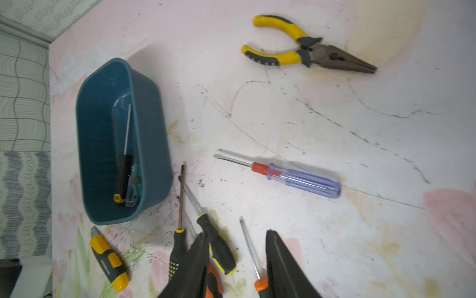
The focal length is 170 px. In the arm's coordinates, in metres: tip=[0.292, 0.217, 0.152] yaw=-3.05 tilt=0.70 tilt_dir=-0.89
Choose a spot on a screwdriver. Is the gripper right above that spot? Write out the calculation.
Screwdriver: at (324, 186)
Going straight down, the gripper lands at: (280, 197)
Gap right in the image ≈ 0.052 m
Gap up in the image ≈ 0.018 m
Image right, in the arm's axes = (cos(yaw), sin(yaw)) = (cos(-3.05), sin(-3.05)) = (-0.996, -0.091)
Image up, in the arm's axes = (-sin(yaw), cos(yaw)) = (0.091, -0.996)
Move = gap right × image right + gap up × image up = 0.052 × (-0.996, -0.091) + 0.018 × (0.091, -0.996) = (-0.050, -0.023) m
Target = tip + move = (0.292, 0.217) + (-0.050, -0.023) = (0.242, 0.194) m
Length of the move = √((-0.050)² + (-0.023)²) = 0.055 m
Lined up (within 0.02 m)? 0.055 ≥ 0.02, so no
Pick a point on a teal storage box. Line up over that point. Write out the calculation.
Teal storage box: at (116, 87)
Going straight down, the gripper lands at: (280, 197)
Gap right in the image ≈ -0.313 m
Gap up in the image ≈ 0.179 m
Image right, in the arm's axes = (cos(yaw), sin(yaw)) = (cos(-3.05), sin(-3.05)) = (-0.996, -0.091)
Image up, in the arm's axes = (-sin(yaw), cos(yaw)) = (0.091, -0.996)
Move = gap right × image right + gap up × image up = -0.313 × (-0.996, -0.091) + 0.179 × (0.091, -0.996) = (0.328, -0.150) m
Target = tip + move = (0.292, 0.217) + (0.328, -0.150) = (0.620, 0.067) m
Length of the move = √(0.328² + (-0.150)²) = 0.361 m
Already lined up (within 0.02 m)? 0.361 ≥ 0.02, so no
